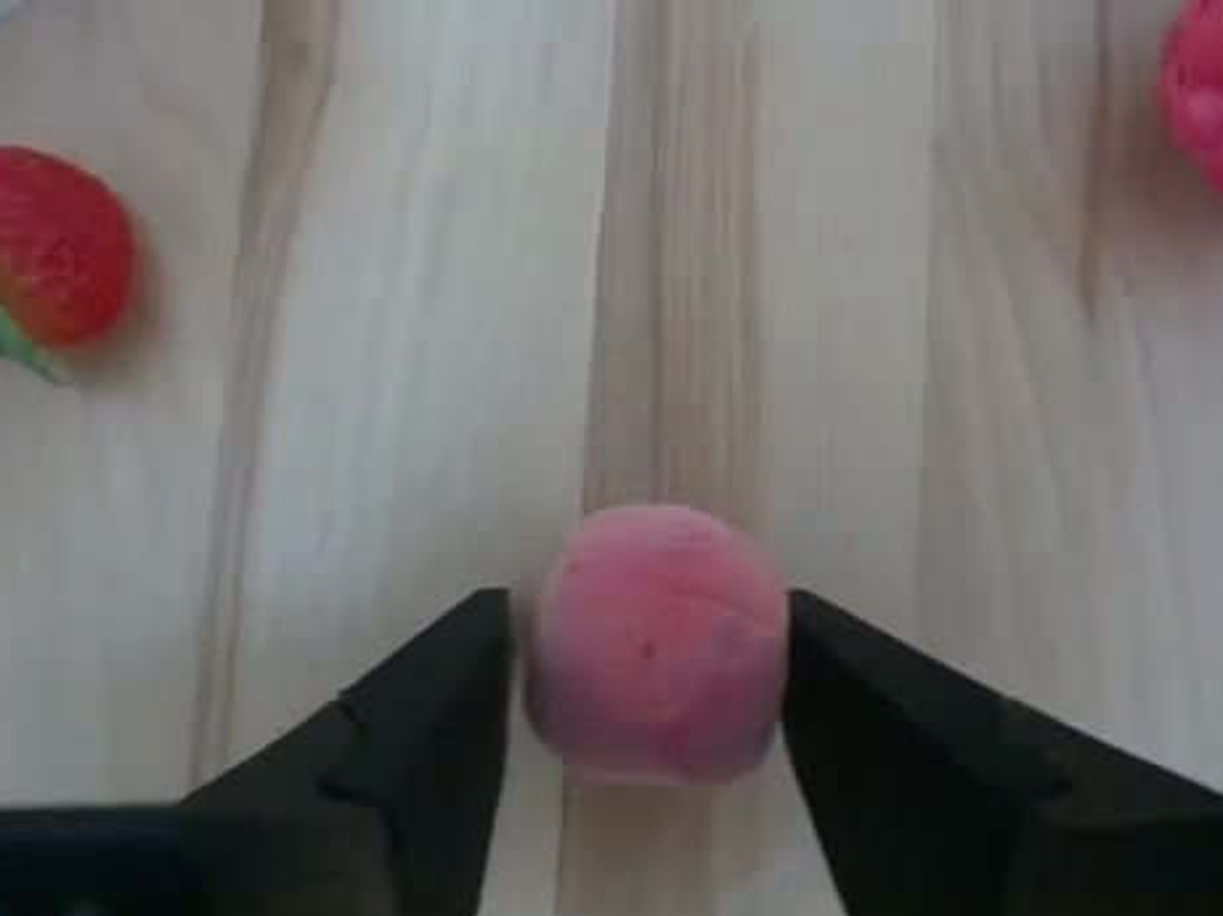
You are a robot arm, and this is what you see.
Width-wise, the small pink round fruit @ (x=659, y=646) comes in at 2.6 centimetres.
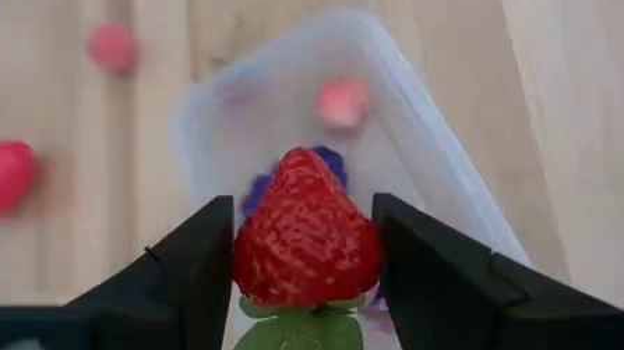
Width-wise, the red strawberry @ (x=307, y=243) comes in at 3.0 centimetres.
